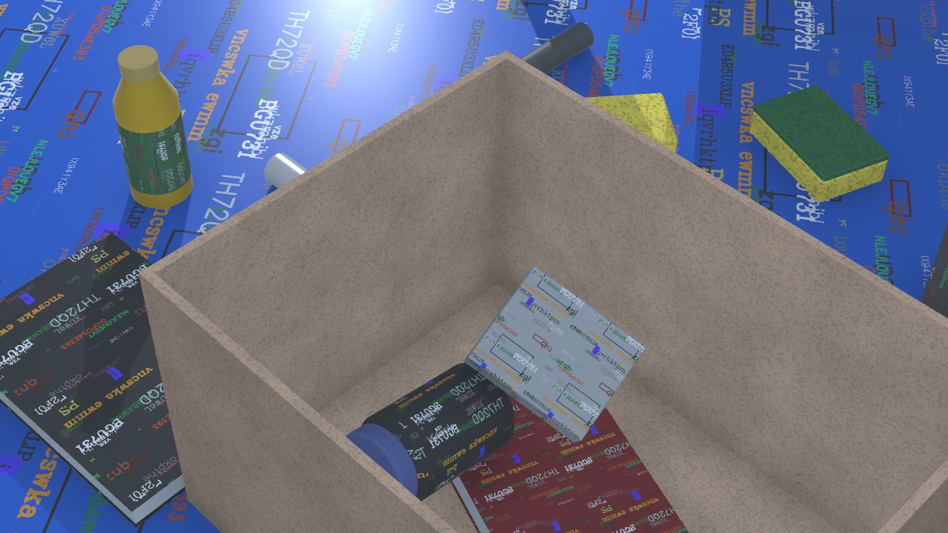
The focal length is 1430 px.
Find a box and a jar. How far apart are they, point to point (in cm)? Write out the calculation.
Box: pixel (555, 354), depth ≈ 91.2 cm
Jar: pixel (438, 430), depth ≈ 89.1 cm
Gap across the image ≈ 8.7 cm
Depth gap = 91.2 - 89.1 = 2.1 cm
Total distance = √(gap across the image² + depth gap²) = √(8.7² + 2.1²) = 8.9 cm
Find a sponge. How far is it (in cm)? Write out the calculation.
Location: (818, 143)
Edges: (776, 98), (862, 187)
Span in the image = √((862 - 776)² + (187 - 98)²) = 124 px
Real span ≈ 10.8 cm
Distance from the camera = focal length × real span / span in the image = 1430 × 10.8 / 124 = 124.5 cm
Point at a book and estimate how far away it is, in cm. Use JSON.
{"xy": [92, 376], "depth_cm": 101.7}
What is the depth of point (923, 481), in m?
0.869
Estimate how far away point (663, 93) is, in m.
1.283
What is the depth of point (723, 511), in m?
0.964
